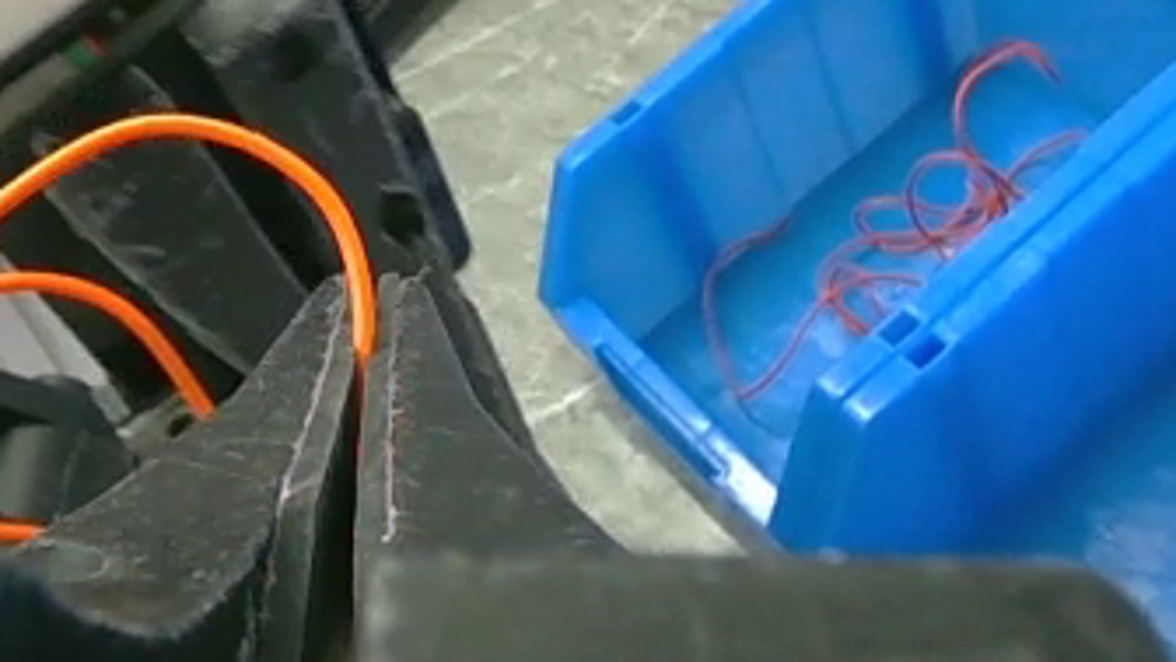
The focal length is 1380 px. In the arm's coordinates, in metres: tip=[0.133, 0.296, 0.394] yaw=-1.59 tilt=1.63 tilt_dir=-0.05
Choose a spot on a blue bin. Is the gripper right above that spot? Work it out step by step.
Blue bin: at (803, 110)
Where the gripper would land: below the picture
Gap right in the picture ≈ 0.021 m
Gap up in the picture ≈ 0.308 m
Picture right, in the arm's axes = (cos(yaw), sin(yaw)) = (cos(-1.59), sin(-1.59)) = (-0.019, -1.000)
Picture up, in the arm's axes = (-sin(yaw), cos(yaw)) = (1.000, -0.019)
Move = gap right × picture right + gap up × picture up = 0.021 × (-0.019, -1.000) + 0.308 × (1.000, -0.019) = (0.308, -0.027) m
Target = tip + move = (0.133, 0.296) + (0.308, -0.027) = (0.441, 0.269) m
Length of the move = √(0.308² + (-0.027)²) = 0.309 m
Lined up (within 0.02 m)? 0.309 ≥ 0.02, so no
